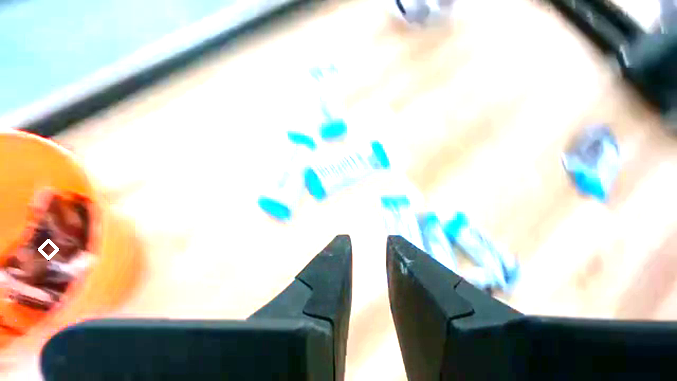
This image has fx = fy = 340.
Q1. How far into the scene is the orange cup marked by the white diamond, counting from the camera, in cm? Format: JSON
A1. {"answer_cm": 27.7}

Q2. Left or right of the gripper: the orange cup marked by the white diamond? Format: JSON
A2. {"answer": "left"}

